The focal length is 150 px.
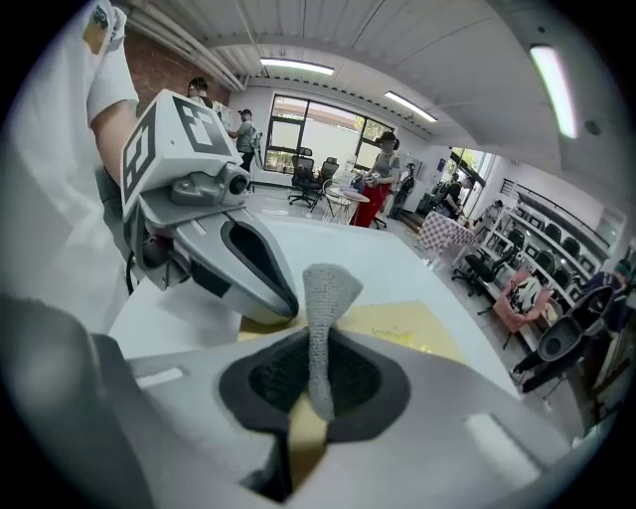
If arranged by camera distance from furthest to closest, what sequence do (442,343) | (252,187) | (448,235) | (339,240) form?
(252,187), (448,235), (339,240), (442,343)

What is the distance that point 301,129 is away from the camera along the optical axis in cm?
342.2

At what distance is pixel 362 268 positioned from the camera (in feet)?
1.009

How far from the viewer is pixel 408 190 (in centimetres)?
372.1

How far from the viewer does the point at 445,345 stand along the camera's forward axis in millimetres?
124

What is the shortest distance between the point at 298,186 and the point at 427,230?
269.4 cm

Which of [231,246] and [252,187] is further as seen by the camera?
[252,187]

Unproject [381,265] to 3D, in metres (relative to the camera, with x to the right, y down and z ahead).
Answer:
(0.145, 0.029, 0.333)

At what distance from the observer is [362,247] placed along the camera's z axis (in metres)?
0.387

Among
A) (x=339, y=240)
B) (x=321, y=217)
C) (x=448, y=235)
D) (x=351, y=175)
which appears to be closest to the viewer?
(x=339, y=240)

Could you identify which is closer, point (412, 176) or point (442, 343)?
point (442, 343)

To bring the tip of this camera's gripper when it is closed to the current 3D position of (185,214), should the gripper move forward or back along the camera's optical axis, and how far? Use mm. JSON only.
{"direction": "back", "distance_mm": 29}

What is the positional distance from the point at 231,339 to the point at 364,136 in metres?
5.211

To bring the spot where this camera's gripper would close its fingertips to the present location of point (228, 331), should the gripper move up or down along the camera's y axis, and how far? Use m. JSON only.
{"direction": "down", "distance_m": 0.036}

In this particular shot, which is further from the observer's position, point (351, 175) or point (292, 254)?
point (351, 175)

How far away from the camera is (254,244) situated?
0.442 feet

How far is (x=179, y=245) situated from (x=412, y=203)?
228.47 inches

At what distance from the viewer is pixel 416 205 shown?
4.545 m

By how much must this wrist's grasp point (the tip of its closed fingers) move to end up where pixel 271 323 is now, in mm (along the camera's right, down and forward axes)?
(-32, 5, 9)

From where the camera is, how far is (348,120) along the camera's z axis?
3.395m

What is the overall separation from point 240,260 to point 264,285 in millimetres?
25

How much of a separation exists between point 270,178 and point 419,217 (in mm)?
4719

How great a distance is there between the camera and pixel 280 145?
11.789 ft

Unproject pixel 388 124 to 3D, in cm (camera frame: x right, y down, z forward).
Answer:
(203.8, -378.7, 337.1)

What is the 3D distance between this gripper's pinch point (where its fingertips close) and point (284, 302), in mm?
25

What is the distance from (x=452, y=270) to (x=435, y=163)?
402.0 cm

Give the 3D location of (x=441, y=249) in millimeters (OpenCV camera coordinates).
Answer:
(2040, -73, 2080)
